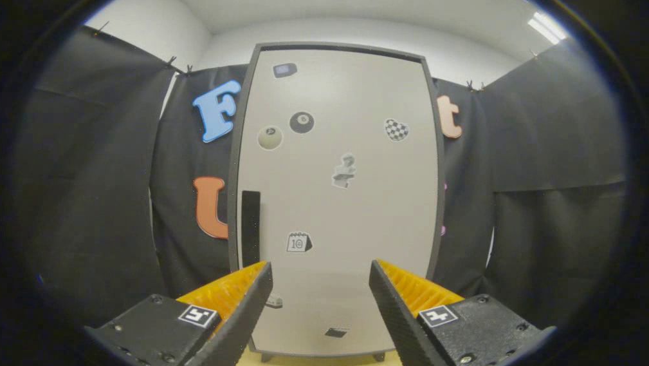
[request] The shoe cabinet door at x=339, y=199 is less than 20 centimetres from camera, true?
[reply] No.
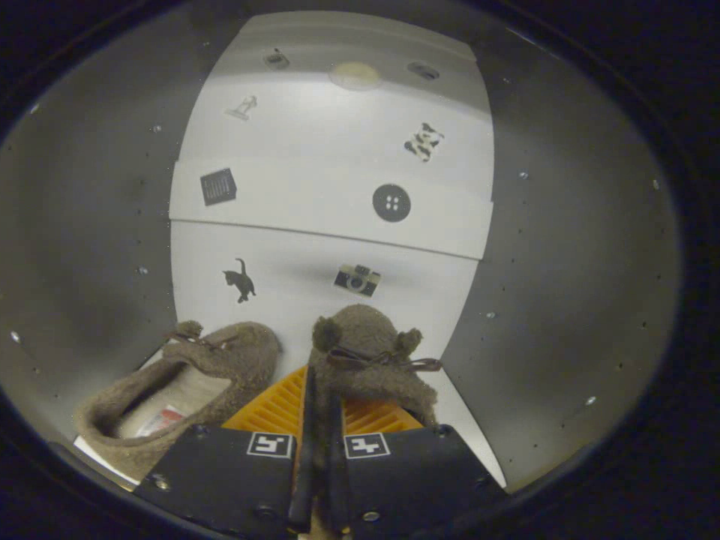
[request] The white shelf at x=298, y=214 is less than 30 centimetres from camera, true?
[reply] Yes.
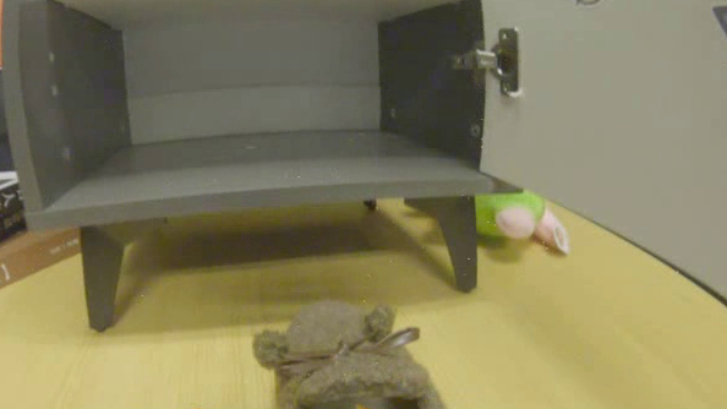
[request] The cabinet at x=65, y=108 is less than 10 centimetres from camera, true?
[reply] No.
